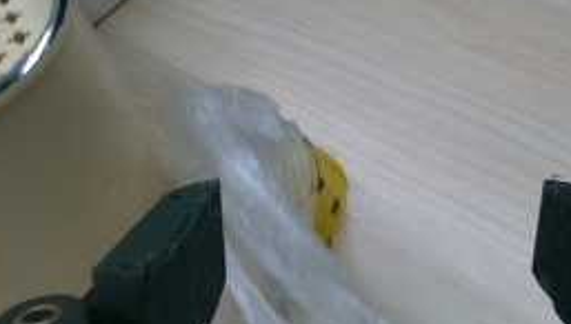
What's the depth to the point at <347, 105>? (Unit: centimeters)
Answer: 27.8 cm
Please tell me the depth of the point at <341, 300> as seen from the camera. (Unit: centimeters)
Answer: 21.1 cm
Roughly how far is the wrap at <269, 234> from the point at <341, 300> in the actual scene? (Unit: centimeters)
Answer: 4.5 cm
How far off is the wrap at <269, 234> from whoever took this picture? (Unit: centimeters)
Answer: 20.3 cm
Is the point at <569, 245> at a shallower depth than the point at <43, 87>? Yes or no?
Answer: yes
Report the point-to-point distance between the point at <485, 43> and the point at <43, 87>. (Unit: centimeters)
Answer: 25.3 cm
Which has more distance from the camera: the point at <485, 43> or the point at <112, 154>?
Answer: the point at <485, 43>
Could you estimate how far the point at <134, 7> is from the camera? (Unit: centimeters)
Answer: 35.0 cm
